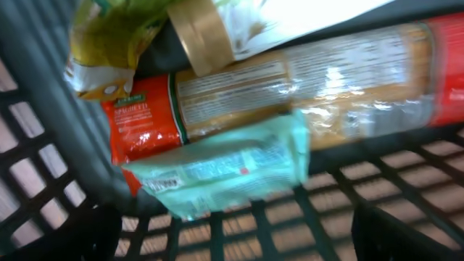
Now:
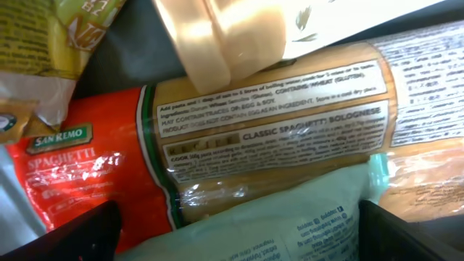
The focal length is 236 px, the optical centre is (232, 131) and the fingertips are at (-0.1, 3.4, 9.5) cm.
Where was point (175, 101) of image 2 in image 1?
[185, 80]
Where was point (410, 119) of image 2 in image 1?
[297, 86]
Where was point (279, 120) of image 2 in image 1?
[235, 87]
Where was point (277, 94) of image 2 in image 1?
[233, 76]
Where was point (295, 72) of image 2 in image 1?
[243, 66]
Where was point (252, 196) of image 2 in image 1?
[224, 129]
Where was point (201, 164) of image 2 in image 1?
[198, 110]
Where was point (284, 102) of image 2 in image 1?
[237, 79]
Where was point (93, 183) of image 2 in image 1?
[145, 121]
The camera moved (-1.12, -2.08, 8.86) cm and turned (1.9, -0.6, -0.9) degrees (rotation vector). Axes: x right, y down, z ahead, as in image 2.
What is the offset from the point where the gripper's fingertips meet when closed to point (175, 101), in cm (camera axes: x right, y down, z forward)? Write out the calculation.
Match in image 1: (185, 80)
Lens distortion: small
Corrected for the turn = (185, 80) rotated by (-1.9, 0.6, 0.9) degrees = (189, 88)
Disparity in x = 189 - 175 = 14 px
Pixels from centre = 189 - 232 = -43 px
Depth = (focal length × move right - pixels from centre × move ahead) / disparity = (236 × (-1.12) - (-43) × 8.86) / 14 = (-264.32 - (-380.98)) / 14 = 116.66 / 14 = 8.3 cm
Right of the camera = (x - centre x) × depth / focal length = (175 - 232) × 8.3 / 236 = -2.0 cm
Down from the camera = (y - centre y) × depth / focal length = (101 - 131) × 8.3 / 236 = -1.1 cm
From the fingertips = (right, down, depth) - fingertips = (-2.0, -1.1, 8.3) - (-0.1, 3.4, 9.5) = (-1.9, -4.5, -1.2) cm
Between the fingers? no
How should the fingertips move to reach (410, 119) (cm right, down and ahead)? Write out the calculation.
Match in image 1: (297, 86)
Lens distortion: small
Corrected for the turn = (297, 86) rotated by (-1.9, 0.6, 0.9) degrees = (300, 95)
Disparity in x = 300 - 410 = -110 px
Pixels from centre = 300 - 232 = 68 px
Depth = (focal length × move right - pixels from centre × move ahead) / disparity = (236 × (-1.12) - 68 × 8.86) / (-110) = (-264.32 - 602.48) / (-110) = -866.8 / (-110) = 7.9 cm
Right of the camera = (x - centre x) × depth / focal length = (410 - 232) × 7.9 / 236 = 6.0 cm
Down from the camera = (y - centre y) × depth / focal length = (119 - 131) × 7.9 / 236 = -0.4 cm
From the fingertips = (right, down, depth) - fingertips = (6.0, -0.4, 7.9) - (-0.1, 3.4, 9.5) = (6.1, -3.8, -1.6) cm
Between the fingers? no
